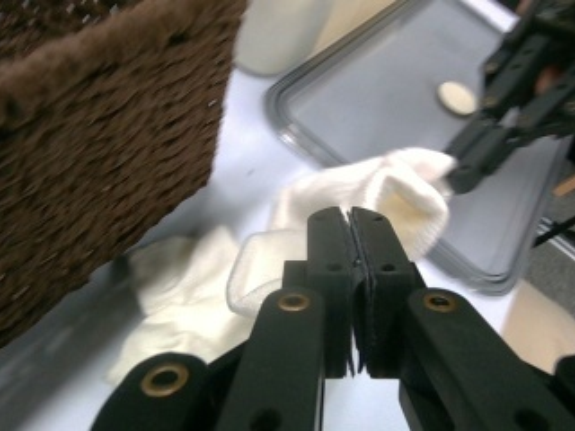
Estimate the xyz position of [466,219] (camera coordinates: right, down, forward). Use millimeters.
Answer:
(120, 3, 256)

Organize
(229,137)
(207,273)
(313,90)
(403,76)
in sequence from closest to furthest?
(207,273), (229,137), (313,90), (403,76)

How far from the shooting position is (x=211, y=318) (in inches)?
7.23

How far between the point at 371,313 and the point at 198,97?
0.109m

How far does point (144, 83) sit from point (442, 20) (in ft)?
1.178

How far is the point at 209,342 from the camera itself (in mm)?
178

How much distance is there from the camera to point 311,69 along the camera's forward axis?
0.933 feet

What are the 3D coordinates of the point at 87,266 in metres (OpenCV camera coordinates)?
(-0.082, 0.021, 0.163)

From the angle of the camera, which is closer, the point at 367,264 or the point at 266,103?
the point at 367,264

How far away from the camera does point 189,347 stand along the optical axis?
174mm

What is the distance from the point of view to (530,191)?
0.288 metres

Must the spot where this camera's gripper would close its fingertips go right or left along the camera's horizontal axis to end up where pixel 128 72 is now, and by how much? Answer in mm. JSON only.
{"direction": "left", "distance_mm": 57}

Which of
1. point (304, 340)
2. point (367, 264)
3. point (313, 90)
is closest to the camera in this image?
point (304, 340)

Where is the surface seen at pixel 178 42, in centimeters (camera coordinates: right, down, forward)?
(-3.1, -5.0, 11.3)

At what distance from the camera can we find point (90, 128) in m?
0.111

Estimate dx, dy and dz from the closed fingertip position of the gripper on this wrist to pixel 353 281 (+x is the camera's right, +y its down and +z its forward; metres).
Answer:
(-0.002, 0.006, -0.033)

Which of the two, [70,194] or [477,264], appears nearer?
[70,194]

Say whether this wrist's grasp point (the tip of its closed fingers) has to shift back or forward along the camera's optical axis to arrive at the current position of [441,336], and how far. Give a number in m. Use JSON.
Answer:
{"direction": "back", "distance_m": 0.052}

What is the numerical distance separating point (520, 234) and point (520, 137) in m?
0.099

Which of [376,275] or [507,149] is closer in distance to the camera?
[376,275]

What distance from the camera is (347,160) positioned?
0.253 m

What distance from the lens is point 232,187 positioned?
22.1cm

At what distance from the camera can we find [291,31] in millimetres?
239

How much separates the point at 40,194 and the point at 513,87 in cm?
21.9

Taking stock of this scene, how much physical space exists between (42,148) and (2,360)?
4.11 inches

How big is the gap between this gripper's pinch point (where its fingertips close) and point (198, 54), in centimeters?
7.4

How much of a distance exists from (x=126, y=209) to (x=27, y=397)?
8.0 centimetres
